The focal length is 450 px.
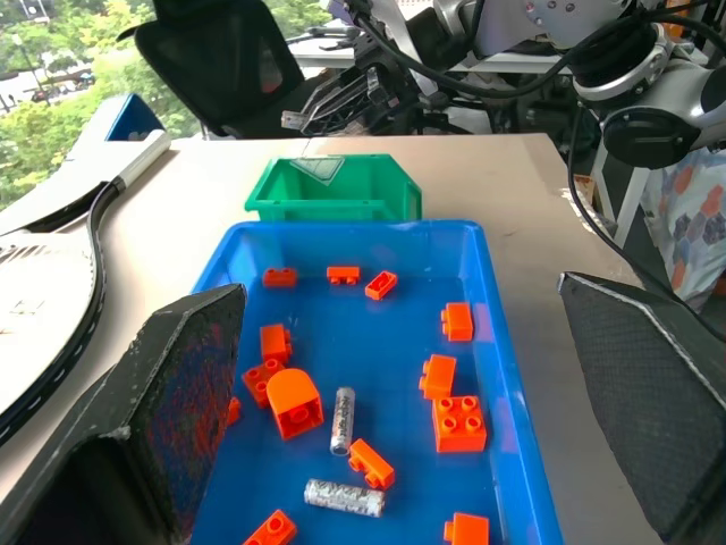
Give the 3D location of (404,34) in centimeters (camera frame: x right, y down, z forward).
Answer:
(2.6, -15.7, 28.8)

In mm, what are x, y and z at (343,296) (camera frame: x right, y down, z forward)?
(-19, 18, 393)

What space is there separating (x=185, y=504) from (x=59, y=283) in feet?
1.500

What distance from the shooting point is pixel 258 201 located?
0.394 m

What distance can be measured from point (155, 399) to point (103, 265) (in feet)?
1.505

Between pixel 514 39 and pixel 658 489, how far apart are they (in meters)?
0.310

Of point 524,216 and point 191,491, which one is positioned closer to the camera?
point 191,491

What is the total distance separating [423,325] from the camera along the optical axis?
360 millimetres

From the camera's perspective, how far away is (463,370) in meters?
0.323

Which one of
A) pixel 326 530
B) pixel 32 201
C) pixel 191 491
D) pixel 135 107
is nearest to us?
pixel 191 491

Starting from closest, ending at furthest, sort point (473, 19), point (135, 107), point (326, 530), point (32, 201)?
point (326, 530) → point (473, 19) → point (32, 201) → point (135, 107)

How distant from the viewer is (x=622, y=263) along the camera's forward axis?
419 millimetres

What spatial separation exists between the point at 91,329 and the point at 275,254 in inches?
6.62

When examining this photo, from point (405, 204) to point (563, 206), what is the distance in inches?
7.72

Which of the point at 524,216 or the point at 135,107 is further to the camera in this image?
the point at 135,107

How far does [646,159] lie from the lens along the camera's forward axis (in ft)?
1.157

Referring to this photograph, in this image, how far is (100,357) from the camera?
36.2cm

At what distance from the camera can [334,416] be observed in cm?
29.9

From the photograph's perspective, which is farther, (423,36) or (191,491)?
(423,36)

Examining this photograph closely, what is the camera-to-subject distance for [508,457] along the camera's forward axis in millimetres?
240

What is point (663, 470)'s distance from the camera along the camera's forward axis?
2.61 inches

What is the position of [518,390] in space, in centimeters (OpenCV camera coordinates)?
(8.6, 6.3, 24.9)

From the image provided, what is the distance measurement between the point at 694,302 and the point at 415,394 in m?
1.288
